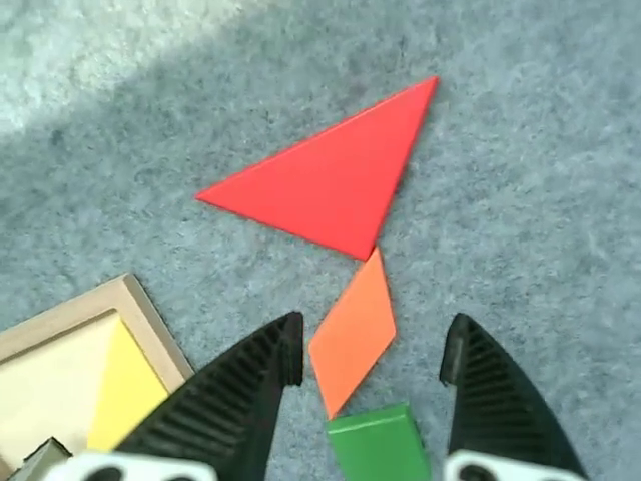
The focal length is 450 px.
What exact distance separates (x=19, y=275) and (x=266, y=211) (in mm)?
118

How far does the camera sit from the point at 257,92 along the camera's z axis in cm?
16.4

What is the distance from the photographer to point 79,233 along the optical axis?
189mm

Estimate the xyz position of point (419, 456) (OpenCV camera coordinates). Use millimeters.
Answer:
(36, 90, 190)

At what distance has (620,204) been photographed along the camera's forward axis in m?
0.161

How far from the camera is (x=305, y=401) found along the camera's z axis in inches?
7.83

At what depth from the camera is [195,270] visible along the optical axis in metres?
0.187

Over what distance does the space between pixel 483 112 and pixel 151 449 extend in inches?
5.53

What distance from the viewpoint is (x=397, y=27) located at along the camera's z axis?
15.3 centimetres

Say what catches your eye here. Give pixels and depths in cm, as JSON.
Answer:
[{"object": "red triangle", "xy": [336, 180], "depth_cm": 16.6}, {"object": "grey carpet", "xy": [541, 150], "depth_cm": 15.9}]

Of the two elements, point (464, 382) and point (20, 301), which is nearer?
point (464, 382)

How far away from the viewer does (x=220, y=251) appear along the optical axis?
7.22 inches

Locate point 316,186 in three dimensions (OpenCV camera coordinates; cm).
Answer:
(-0.6, -2.0, 16.8)

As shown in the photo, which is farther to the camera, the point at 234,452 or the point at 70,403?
the point at 70,403

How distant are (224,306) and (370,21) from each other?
123 mm

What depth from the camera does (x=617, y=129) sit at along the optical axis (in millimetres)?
154

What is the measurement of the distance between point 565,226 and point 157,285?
163 mm

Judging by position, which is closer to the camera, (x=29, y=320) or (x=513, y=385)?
(x=513, y=385)
